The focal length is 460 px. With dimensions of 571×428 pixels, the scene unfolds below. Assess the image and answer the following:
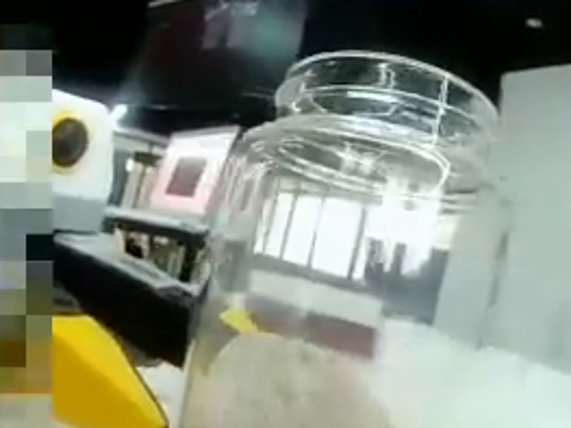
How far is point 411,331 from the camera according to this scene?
0.091 metres

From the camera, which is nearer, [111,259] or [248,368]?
[248,368]

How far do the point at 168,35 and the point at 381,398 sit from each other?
1.281 metres

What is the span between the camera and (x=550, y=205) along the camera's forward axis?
253.4 cm

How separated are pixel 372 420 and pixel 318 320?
0.079ft

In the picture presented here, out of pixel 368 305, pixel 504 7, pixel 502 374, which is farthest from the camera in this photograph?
pixel 504 7

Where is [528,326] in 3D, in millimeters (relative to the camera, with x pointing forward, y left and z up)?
(2483, -1487, -658)

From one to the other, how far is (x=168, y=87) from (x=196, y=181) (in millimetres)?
270

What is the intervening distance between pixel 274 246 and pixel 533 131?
315.4 cm

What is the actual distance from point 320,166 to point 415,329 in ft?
0.129

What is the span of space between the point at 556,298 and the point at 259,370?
285.2 cm

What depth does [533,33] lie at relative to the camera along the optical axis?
100.25 inches

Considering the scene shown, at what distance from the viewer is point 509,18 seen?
2525 mm

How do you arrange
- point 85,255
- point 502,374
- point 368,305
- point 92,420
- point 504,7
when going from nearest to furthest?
point 368,305
point 92,420
point 85,255
point 502,374
point 504,7

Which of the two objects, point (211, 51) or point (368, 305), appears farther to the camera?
point (211, 51)

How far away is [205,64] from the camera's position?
109.7 centimetres

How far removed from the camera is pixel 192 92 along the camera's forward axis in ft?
3.603

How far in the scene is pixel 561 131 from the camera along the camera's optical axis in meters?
2.553

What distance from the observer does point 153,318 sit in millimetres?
181

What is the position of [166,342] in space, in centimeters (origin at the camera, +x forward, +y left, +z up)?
(17.8, 4.9, -5.1)

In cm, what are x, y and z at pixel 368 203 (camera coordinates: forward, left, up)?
(9.3, -1.7, 0.2)

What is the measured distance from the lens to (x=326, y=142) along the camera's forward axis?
3.82 inches

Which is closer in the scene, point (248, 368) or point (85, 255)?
point (248, 368)
